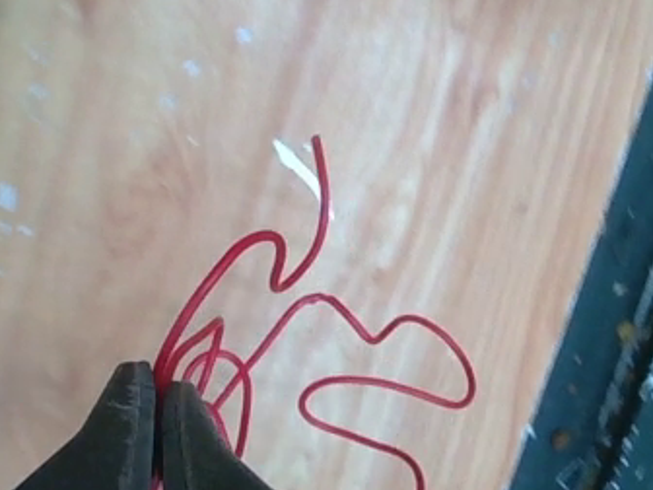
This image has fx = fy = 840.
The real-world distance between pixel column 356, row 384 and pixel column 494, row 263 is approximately 67 millimetres.
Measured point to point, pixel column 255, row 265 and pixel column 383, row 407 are 73 millimetres apart.
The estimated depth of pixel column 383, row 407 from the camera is 323 millimetres.
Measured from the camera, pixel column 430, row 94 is 314 millimetres away.
